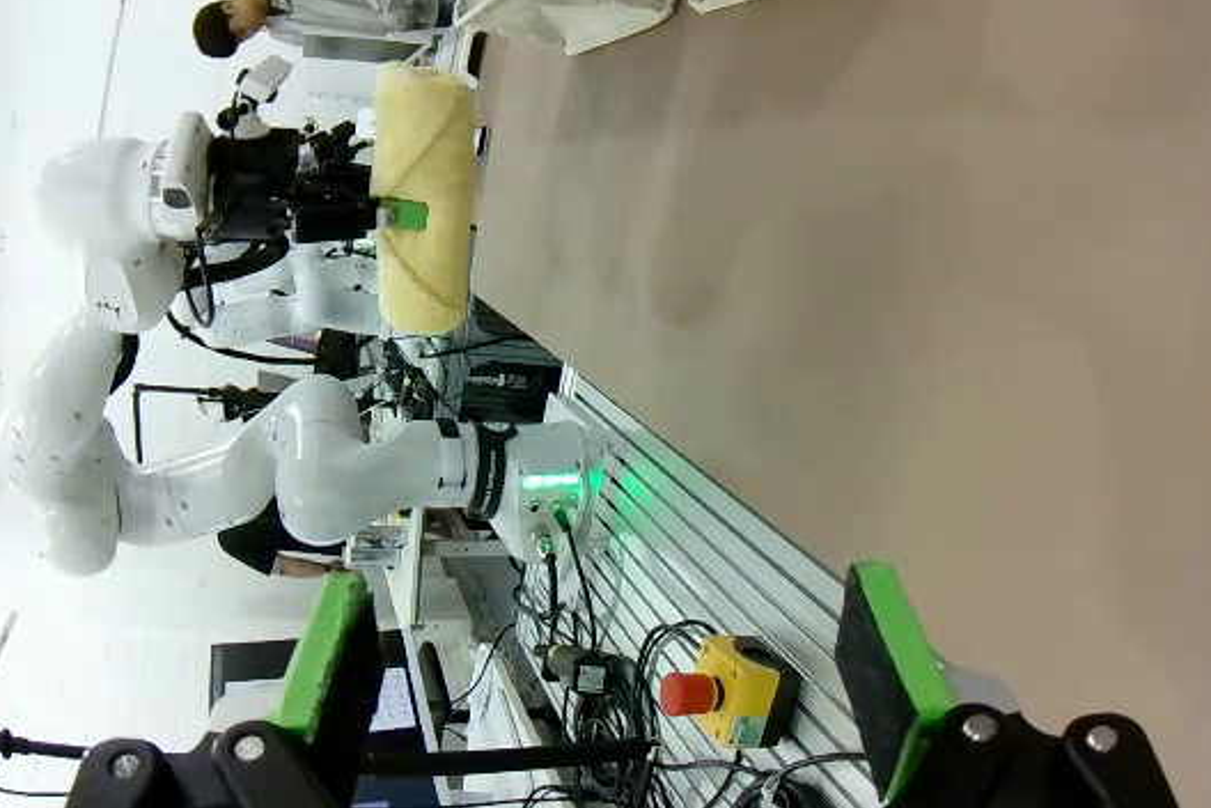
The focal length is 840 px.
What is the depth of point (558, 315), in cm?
83.2
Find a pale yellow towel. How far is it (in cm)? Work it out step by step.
Location: (427, 198)
Edges: (413, 331), (430, 68)
Size in the image = sqrt((430 - 413)^2 + (331 - 68)^2) = 264 px
Physical size ≈ 21.2 cm
Depth = focal length * physical size / size in the image = 840 * 21.2 / 264 = 67.5 cm
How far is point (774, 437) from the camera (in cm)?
47.6
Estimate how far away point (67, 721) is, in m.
3.187
